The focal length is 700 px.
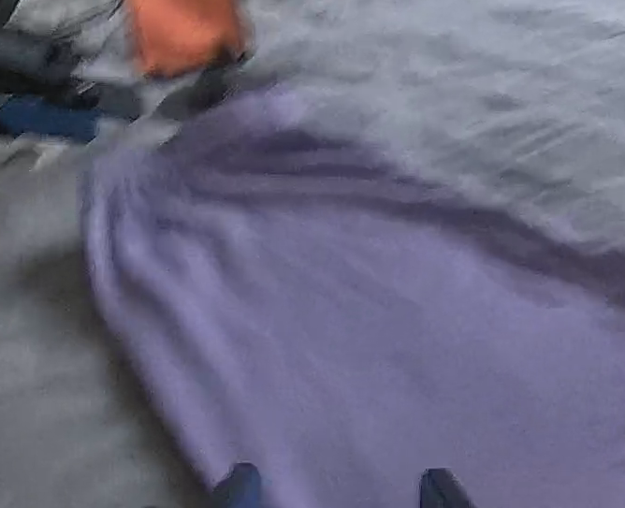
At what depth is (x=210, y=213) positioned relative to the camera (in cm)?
31.0

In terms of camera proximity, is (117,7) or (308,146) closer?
(308,146)

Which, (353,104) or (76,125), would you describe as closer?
(76,125)

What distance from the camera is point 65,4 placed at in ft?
2.971

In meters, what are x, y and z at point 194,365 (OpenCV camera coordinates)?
(-0.041, 0.038, 0.238)

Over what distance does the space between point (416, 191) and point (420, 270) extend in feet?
0.183

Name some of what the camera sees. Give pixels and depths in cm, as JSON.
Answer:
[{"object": "long lilac garment", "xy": [518, 328], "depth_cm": 22.2}]

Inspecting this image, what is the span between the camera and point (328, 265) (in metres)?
0.266

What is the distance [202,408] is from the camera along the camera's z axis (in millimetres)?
221

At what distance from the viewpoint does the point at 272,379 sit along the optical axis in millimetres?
224

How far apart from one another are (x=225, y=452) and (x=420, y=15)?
45.0 cm

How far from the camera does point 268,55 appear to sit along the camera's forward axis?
52.6 cm

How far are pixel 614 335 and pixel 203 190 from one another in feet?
0.648

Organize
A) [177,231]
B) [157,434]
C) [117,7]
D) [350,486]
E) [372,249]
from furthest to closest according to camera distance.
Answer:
1. [117,7]
2. [177,231]
3. [372,249]
4. [157,434]
5. [350,486]

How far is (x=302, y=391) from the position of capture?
0.710 ft

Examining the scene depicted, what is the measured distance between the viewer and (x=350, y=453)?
193mm

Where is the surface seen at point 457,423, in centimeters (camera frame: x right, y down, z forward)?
(4.2, 4.8, 19.4)

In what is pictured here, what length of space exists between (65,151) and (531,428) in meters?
0.364
